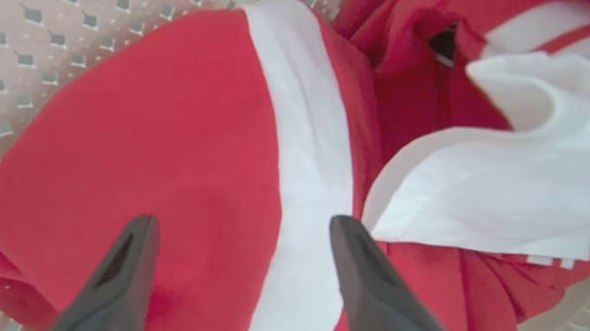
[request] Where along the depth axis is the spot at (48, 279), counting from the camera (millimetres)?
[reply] 112 millimetres
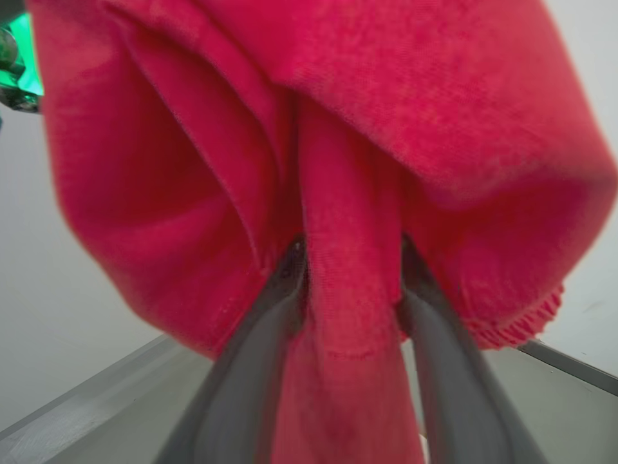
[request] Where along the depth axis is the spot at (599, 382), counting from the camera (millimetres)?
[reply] 588 millimetres
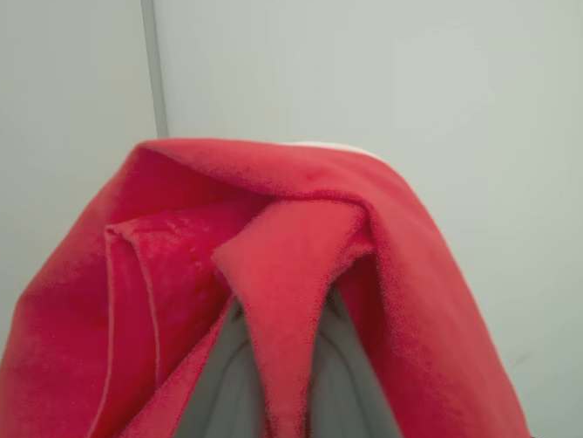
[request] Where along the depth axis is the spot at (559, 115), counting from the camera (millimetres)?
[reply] 570 millimetres
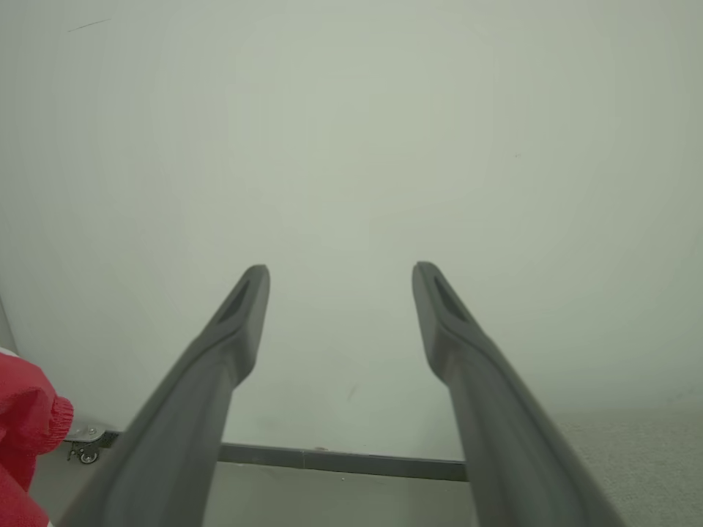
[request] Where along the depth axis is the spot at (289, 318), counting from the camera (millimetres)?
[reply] 639 millimetres
